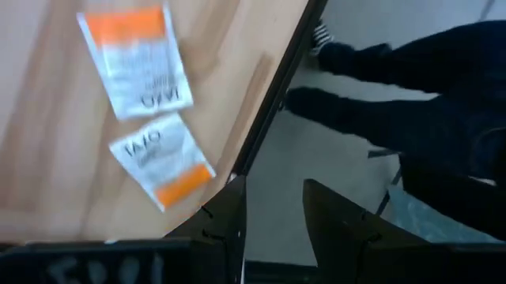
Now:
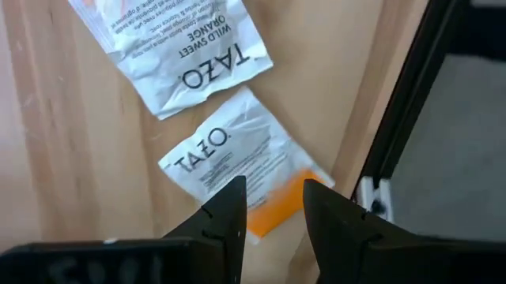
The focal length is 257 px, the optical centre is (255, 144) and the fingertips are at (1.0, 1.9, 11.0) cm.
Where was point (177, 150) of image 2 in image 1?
[125, 140]
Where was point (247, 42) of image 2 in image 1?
[182, 89]
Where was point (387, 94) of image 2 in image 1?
[249, 126]
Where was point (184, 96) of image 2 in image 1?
[140, 110]
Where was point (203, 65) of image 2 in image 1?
[156, 96]
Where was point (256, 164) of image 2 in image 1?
[172, 156]
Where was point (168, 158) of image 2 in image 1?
[117, 144]
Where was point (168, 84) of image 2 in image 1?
[133, 101]
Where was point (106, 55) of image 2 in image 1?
[100, 77]
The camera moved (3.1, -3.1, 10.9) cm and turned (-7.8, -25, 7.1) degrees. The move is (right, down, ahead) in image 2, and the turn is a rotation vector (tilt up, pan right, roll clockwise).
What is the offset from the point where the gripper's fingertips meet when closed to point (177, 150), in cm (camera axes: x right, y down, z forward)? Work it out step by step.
In image 1: (125, 140)
Lens distortion: small
Without the rotation = (125, 140) rotated by (7.8, 25, -7.1) degrees = (245, 115)
Parallax in x = 245 - 177 = 68 px
Pixels from centre = 245 - 255 = -10 px
Depth = (focal length * move right - pixels from centre * move ahead) / parallax = (257 * 3.1 - (-10) * 10.9) / 68 = (796.7 - (-109)) / 68 = 905.7 / 68 = 13.3 cm
Right of the camera = (x - centre x) * depth / focal length = (177 - 255) * 13.3 / 257 = -4.0 cm
Down from the camera = (y - centre y) * depth / focal length = (150 - 144) * 13.3 / 257 = 0.3 cm
From the fingertips = (right, down, depth) - fingertips = (-4.0, 0.3, 13.3) - (1.0, 1.9, 11.0) = (-5.0, -1.6, 2.3) cm
Between the fingers? no
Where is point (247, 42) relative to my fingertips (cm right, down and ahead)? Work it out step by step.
In image 1: (182, 89)
Lens distortion: small
Without the rotation = (182, 89) rotated by (7.8, 25, -7.1) degrees = (287, 56)
Parallax in x = 287 - 247 = 40 px
Pixels from centre = 287 - 255 = 32 px
Depth = (focal length * move right - pixels from centre * move ahead) / parallax = (257 * 3.1 - 32 * 10.9) / 40 = (796.7 - 348.8) / 40 = 447.9 / 40 = 11.2 cm
Right of the camera = (x - centre x) * depth / focal length = (247 - 255) * 11.2 / 257 = -0.3 cm
Down from the camera = (y - centre y) * depth / focal length = (42 - 144) * 11.2 / 257 = -4.4 cm
From the fingertips = (right, down, depth) - fingertips = (-0.3, -4.4, 11.2) - (1.0, 1.9, 11.0) = (-1.3, -6.3, 0.2) cm
Between the fingers? no
